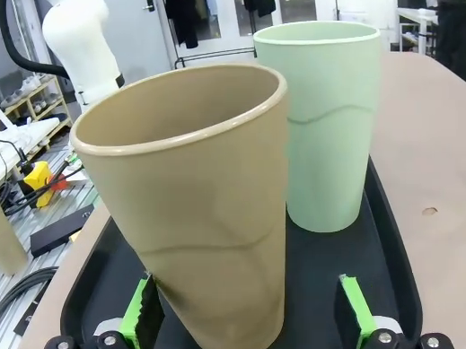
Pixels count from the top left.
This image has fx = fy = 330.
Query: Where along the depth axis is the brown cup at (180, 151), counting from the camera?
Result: approximately 3.4 inches
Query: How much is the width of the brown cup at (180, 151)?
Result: approximately 2.6 inches
